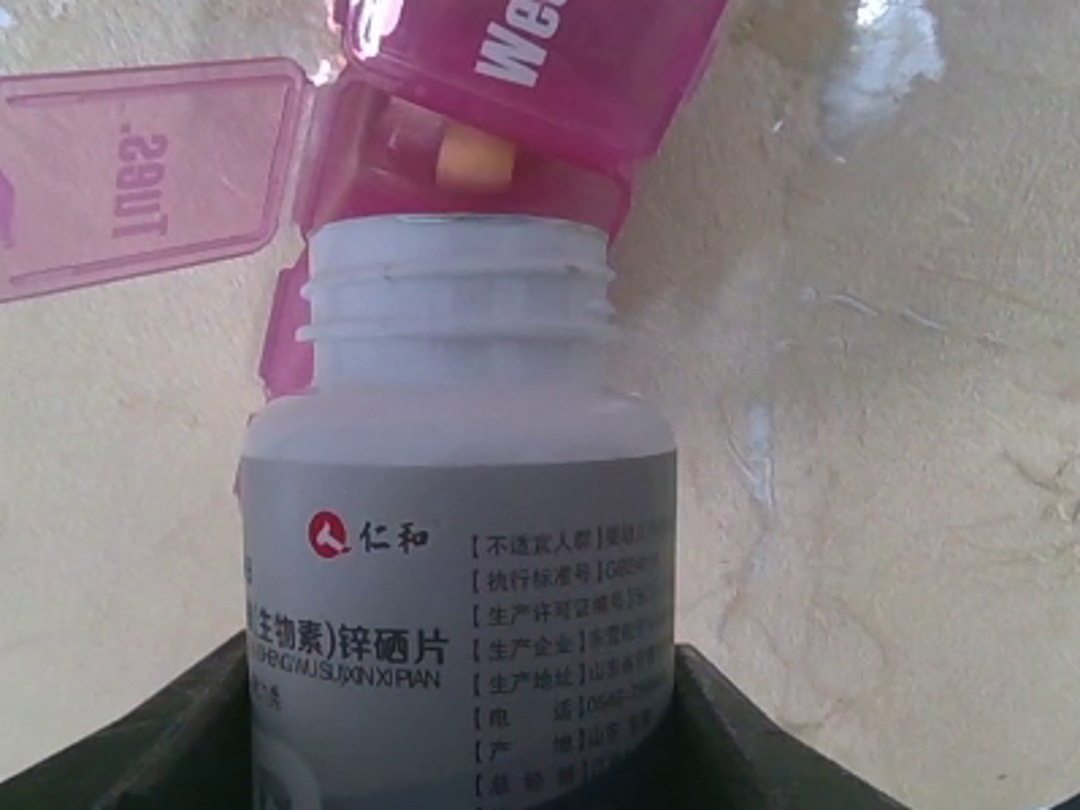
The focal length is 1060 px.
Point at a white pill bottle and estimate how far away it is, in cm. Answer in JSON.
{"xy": [461, 507], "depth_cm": 10.1}
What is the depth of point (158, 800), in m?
0.087
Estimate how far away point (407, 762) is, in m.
0.104
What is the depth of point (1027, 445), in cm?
17.3
